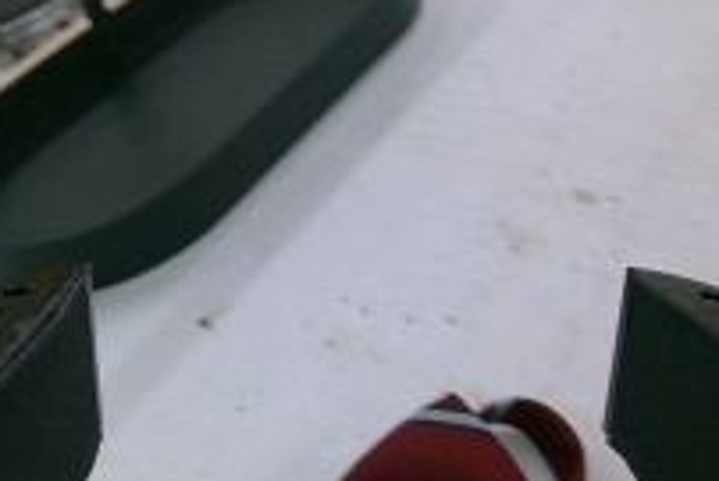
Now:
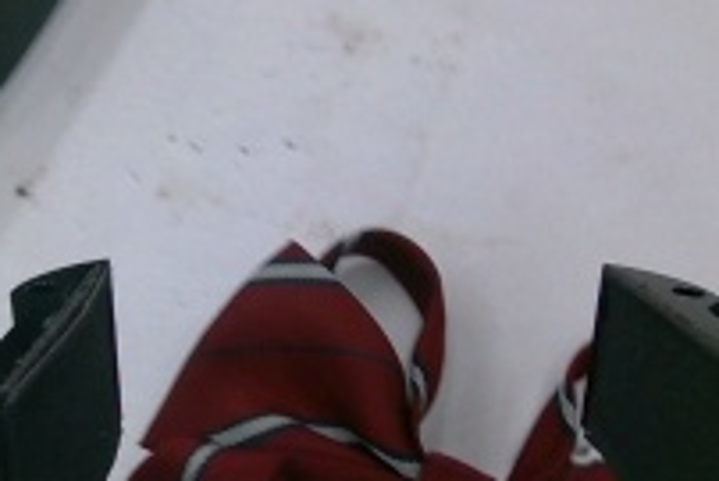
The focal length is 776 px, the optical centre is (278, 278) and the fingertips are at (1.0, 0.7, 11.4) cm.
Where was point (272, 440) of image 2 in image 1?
out of view
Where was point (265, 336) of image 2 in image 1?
[415, 470]
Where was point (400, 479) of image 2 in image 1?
out of view
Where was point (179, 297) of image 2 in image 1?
[331, 435]
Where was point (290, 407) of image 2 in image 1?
out of view
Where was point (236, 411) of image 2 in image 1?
out of view
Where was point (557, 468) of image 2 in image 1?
out of view
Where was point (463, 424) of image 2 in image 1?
out of view
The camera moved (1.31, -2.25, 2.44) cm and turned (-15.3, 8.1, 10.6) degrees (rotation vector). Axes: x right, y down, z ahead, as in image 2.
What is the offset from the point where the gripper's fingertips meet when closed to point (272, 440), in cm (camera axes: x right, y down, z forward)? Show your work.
Same point in image 1: out of view, so can't triangulate
Depth: about 16.2 cm
Right of the camera = (x - centre x) * depth / focal length = (272 - 278) * 16.2 / 776 = -0.1 cm
Down from the camera = (y - centre y) * depth / focal length = (440 - 278) * 16.2 / 776 = 3.4 cm
From the fingertips = (right, down, depth) - fingertips = (-0.1, 3.4, 16.2) - (1.0, 0.7, 11.4) = (-1.1, 2.7, 4.8) cm
Between the fingers? no
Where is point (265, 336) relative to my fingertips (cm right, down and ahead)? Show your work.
Same point in image 1: (415, 470)
Lens distortion: small
Without the rotation = (415, 470) rotated by (15.3, -8.1, -10.6) degrees = (315, 241)
Parallax in y = 241 - 336 = -95 px
Pixels from centre = 241 - 278 = -37 px
Depth = (focal length * move down - pixels from centre * move ahead) / parallax = (776 * (-2.25) - (-37) * 2.44) / (-95) = (-1746 - (-90.28)) / (-95) = -1655.72 / (-95) = 17.4 cm
Right of the camera = (x - centre x) * depth / focal length = (265 - 278) * 17.4 / 776 = -0.3 cm
Down from the camera = (y - centre y) * depth / focal length = (336 - 278) * 17.4 / 776 = 1.3 cm
From the fingertips = (right, down, depth) - fingertips = (-0.3, 1.3, 17.4) - (1.0, 0.7, 11.4) = (-1.3, 0.6, 6.0) cm
Between the fingers? no
